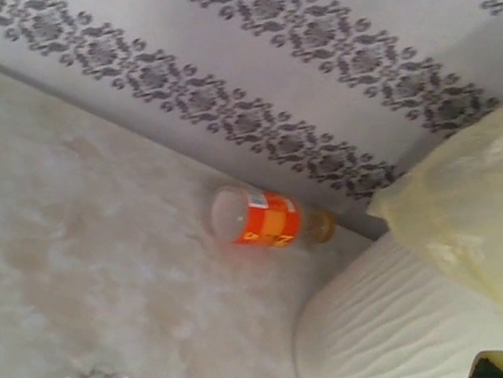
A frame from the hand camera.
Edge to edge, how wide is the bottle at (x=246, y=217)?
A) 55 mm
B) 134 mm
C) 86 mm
A
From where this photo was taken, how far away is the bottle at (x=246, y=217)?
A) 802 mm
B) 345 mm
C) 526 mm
C
